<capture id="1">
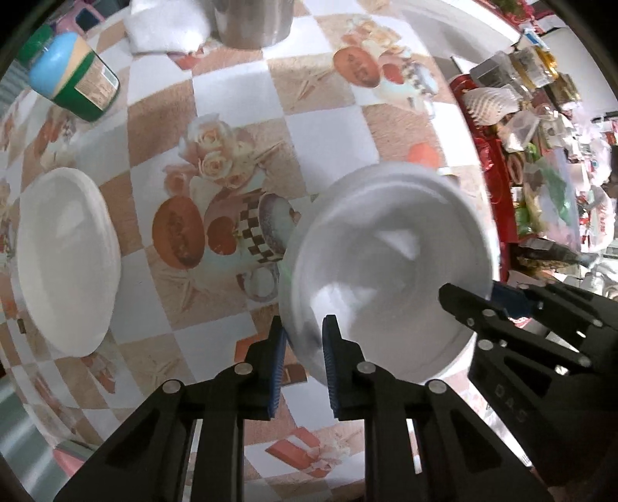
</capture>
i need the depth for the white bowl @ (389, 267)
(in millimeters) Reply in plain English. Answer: 150 mm from the camera.
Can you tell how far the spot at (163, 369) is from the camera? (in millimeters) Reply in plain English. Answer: Looks like 152 mm.
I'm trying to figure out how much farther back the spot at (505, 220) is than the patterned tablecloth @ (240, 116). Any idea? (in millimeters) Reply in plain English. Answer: It's 240 mm deeper.
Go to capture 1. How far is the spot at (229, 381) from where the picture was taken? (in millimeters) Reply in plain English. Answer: Roughly 71 mm from the viewpoint.
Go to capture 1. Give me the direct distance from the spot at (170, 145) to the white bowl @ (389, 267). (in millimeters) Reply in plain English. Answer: Roughly 179 mm.
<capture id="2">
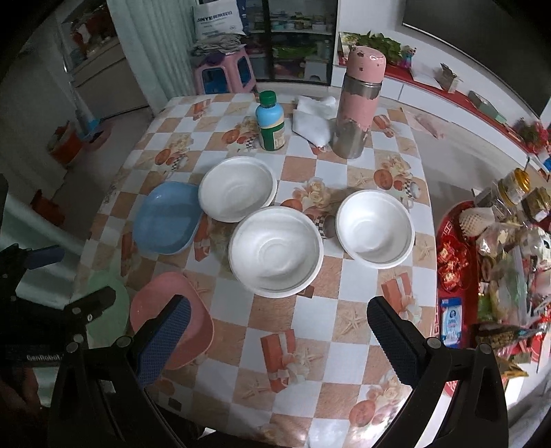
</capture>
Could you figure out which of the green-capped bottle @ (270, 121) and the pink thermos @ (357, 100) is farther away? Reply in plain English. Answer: Looks like the green-capped bottle.
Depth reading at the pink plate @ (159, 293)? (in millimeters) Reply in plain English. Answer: I'd estimate 303 mm.
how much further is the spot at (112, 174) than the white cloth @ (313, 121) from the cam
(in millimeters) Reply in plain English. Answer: 787 mm more distance.
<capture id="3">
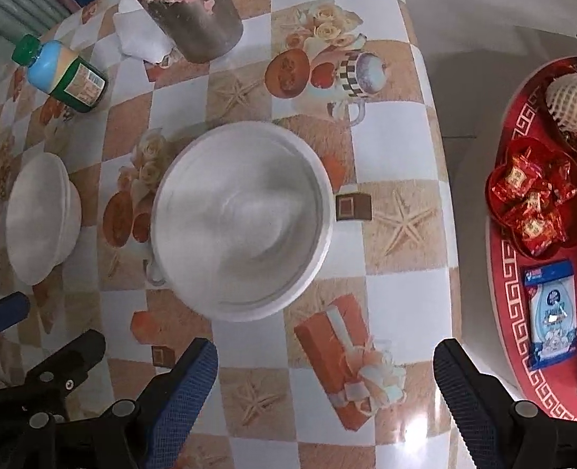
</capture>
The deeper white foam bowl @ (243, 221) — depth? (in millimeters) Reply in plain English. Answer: That's 247 mm.
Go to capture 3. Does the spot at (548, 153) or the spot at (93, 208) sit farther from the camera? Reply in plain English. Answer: The spot at (548, 153) is further.
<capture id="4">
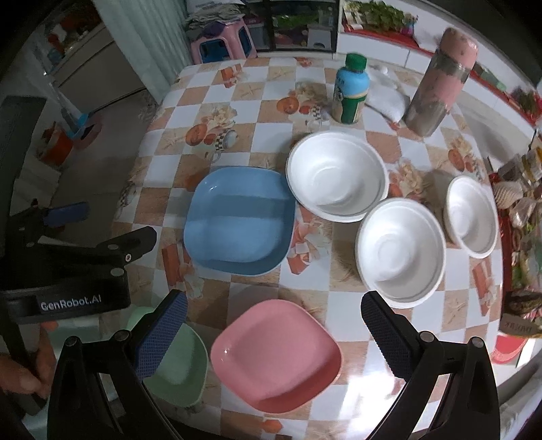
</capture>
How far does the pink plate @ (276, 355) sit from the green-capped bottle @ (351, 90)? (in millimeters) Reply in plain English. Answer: Straight line: 371 mm.
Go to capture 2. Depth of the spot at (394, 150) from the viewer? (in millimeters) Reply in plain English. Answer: 397 mm or so.
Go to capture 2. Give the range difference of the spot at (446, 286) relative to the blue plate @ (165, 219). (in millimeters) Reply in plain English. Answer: 66 mm behind.
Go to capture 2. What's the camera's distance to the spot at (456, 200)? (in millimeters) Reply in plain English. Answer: Approximately 949 mm.
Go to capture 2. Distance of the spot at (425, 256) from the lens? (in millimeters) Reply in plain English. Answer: Close to 302 mm.
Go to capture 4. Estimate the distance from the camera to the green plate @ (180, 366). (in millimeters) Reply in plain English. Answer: Estimated at 227 mm.
